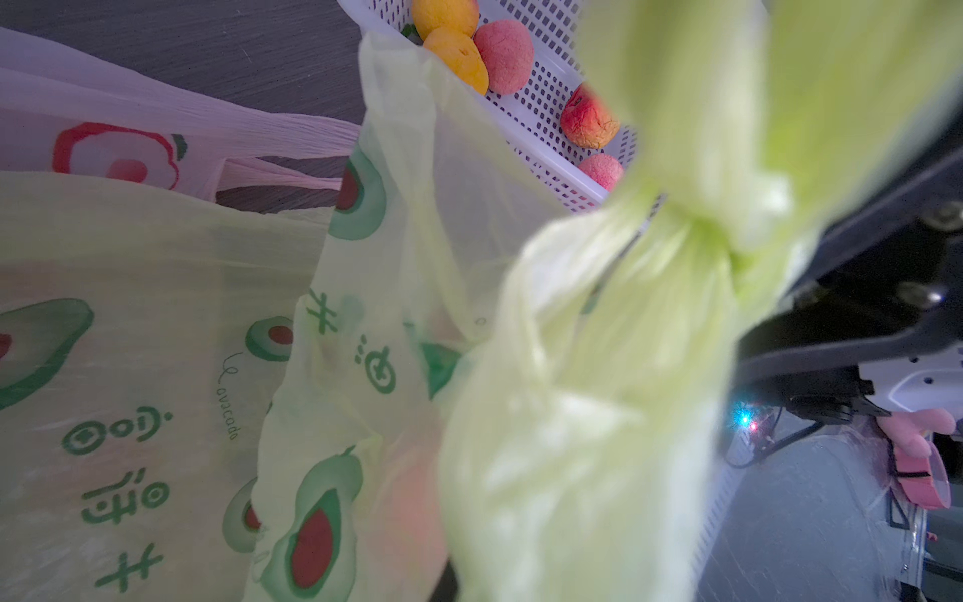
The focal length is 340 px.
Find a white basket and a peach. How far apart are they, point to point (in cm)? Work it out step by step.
White basket: at (526, 114), depth ≈ 39.5 cm
Peach: at (590, 126), depth ≈ 37.3 cm
Gap in the image plane ≈ 7.2 cm
Depth gap = 39.5 − 37.3 = 2.2 cm
Distance = √(gap in the image plane² + depth gap²) = √(7.2² + 2.2²) = 7.5 cm
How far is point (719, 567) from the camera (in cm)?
39.0
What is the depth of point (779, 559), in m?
0.437
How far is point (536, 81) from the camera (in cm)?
41.1
